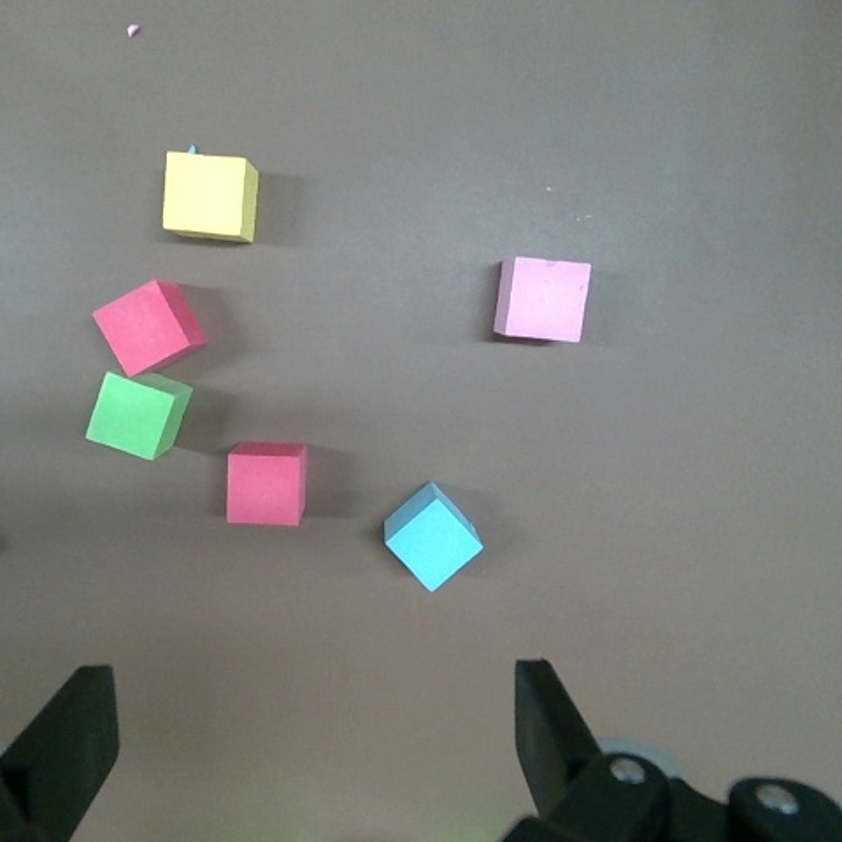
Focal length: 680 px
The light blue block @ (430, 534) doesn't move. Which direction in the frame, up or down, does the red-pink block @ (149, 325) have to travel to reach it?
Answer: down
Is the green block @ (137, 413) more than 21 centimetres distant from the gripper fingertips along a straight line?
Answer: yes
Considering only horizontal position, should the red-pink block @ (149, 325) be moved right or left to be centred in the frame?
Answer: right
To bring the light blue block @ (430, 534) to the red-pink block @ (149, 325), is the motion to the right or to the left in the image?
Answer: left
